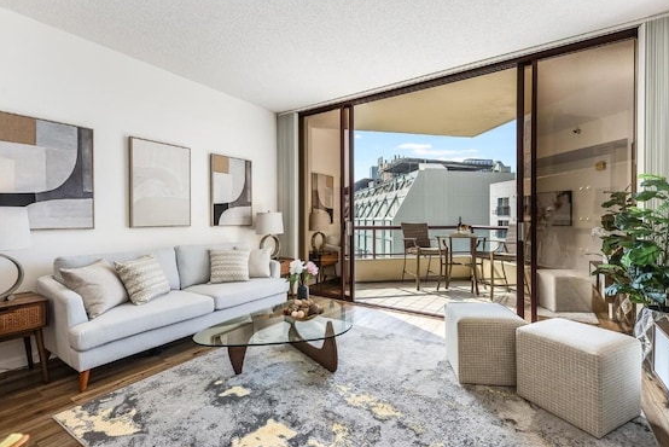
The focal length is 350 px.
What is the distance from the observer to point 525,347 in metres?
2.14

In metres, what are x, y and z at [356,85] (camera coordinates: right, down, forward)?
(0.27, -1.64, 4.07)

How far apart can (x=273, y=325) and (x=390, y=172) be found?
4840mm

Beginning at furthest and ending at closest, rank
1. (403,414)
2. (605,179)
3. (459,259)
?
(459,259), (605,179), (403,414)

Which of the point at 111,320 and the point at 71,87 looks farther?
the point at 71,87

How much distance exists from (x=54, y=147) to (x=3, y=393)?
5.95ft

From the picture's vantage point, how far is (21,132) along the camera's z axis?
8.99 ft

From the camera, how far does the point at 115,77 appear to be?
3.32 metres

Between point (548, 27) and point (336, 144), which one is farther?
point (336, 144)

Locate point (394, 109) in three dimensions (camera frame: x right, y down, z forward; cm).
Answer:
(91, -174, 520)

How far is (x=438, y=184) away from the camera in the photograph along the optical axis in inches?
283

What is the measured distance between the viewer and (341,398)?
2.24 metres

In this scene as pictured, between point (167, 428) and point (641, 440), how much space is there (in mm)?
2493

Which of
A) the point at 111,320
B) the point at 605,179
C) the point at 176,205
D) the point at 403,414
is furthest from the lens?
the point at 176,205

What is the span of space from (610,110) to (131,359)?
462 cm

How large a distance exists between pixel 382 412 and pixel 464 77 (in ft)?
11.0

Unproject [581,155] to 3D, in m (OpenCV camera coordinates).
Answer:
(2.30, -0.64, 3.14)

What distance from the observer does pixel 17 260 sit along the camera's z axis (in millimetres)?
2743

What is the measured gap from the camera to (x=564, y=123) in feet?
10.6

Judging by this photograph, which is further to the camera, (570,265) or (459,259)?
(459,259)

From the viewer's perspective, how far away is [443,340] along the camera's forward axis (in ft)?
10.6

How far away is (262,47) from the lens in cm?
317

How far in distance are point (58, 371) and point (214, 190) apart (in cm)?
225
